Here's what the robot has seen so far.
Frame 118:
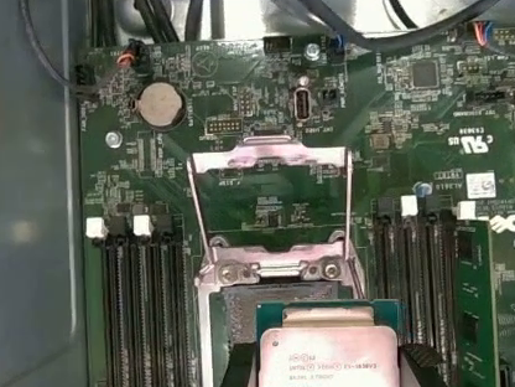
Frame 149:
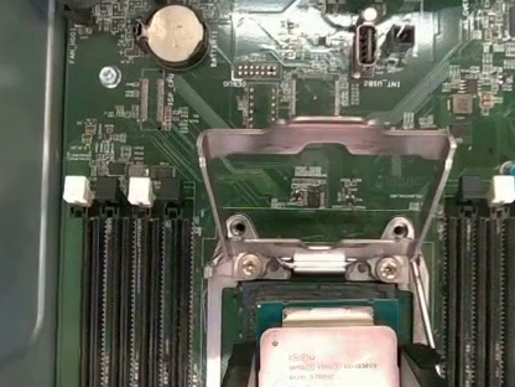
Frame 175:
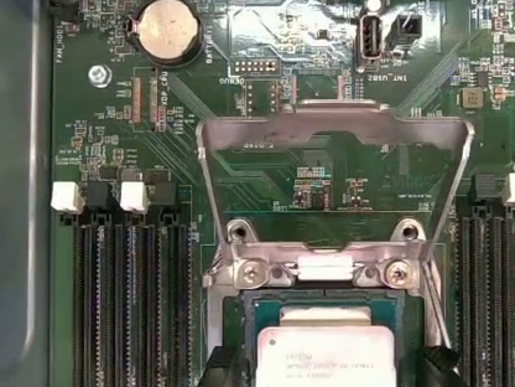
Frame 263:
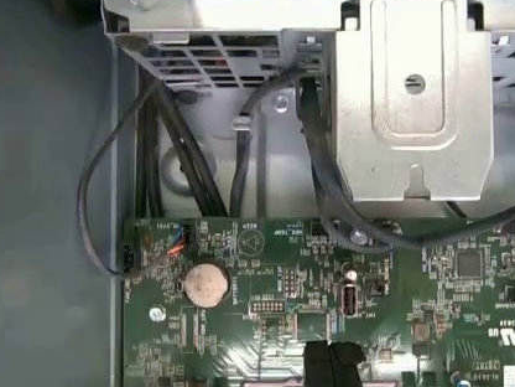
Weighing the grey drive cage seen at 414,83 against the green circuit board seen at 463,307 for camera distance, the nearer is the grey drive cage.
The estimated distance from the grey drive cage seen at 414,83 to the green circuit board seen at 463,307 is 13 centimetres.
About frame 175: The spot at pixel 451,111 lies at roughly 16 centimetres from the camera.
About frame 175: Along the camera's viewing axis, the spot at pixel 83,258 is 17 centimetres out.
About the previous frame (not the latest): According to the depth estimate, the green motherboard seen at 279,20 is 16 centimetres from the camera.
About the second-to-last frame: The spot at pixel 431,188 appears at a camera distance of 16 centimetres.
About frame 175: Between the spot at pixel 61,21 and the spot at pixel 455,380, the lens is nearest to the spot at pixel 455,380.
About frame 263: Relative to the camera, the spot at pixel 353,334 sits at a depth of 23 centimetres.
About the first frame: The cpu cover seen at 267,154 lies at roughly 23 centimetres from the camera.
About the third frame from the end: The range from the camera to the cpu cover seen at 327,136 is 17 centimetres.
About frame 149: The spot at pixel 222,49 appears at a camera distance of 17 centimetres.
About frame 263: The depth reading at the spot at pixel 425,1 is 15 centimetres.
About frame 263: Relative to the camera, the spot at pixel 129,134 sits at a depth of 24 centimetres.
